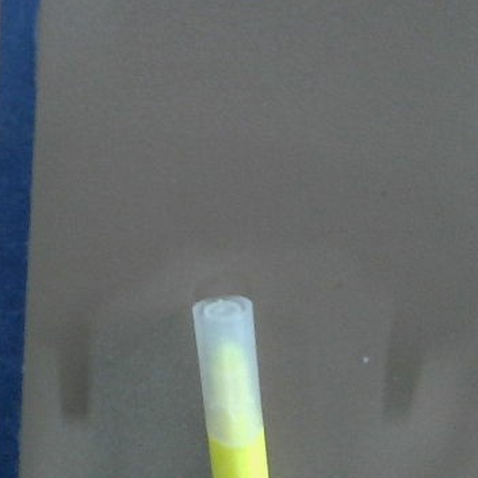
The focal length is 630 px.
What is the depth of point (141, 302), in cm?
17.2
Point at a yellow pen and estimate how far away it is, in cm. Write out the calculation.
Position in the image: (221, 318)
Edge pixels: (205, 411), (260, 406)
Size in the image = sqrt((260 - 205)^2 + (411 - 406)^2) = 55 px
True size: about 1.5 cm
Distance = focal length * true size / size in the image = 630 * 1.5 / 55 = 17.2 cm
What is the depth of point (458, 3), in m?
0.156
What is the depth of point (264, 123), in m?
0.162
